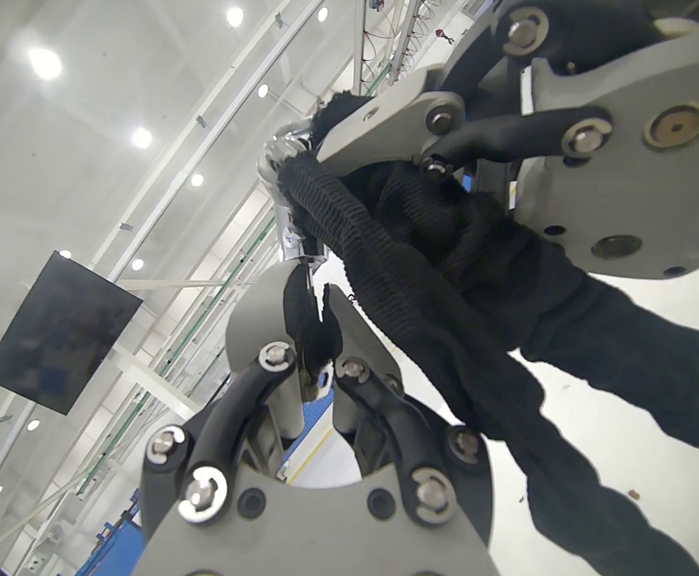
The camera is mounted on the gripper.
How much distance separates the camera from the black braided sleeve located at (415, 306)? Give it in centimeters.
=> 7.6 centimeters.
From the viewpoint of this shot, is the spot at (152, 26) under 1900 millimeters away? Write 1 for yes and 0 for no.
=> 0
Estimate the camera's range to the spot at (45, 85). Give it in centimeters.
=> 255.2 centimeters.
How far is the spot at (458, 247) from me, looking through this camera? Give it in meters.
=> 0.088 meters.
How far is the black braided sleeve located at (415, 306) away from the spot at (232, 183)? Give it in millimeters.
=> 5720 millimeters.
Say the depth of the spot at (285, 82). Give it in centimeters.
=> 478.6 centimeters.
